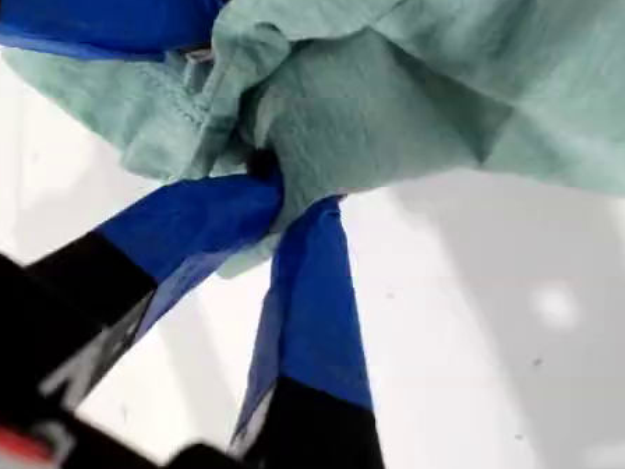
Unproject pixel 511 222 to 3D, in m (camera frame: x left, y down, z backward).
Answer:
(-0.057, -0.003, -0.200)

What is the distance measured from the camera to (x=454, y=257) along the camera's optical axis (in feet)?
0.705

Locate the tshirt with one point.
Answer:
[473,63]

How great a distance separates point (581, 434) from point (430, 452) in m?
0.054

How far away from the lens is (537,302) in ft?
0.669

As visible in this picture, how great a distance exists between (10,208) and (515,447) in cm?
28.7

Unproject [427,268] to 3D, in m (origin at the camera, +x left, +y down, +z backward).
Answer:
(-0.037, 0.011, -0.222)

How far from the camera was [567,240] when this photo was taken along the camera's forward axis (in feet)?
0.634

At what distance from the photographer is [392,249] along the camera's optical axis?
0.228m

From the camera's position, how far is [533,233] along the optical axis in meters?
0.198

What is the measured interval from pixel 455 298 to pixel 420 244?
0.065 ft

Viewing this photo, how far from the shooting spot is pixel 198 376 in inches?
12.55

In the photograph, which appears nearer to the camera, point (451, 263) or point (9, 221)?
point (451, 263)

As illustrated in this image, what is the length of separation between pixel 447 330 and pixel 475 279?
21 millimetres

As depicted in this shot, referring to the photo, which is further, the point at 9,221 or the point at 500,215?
the point at 9,221

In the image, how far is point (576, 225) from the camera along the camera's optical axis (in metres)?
0.190

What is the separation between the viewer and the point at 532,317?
20.6cm
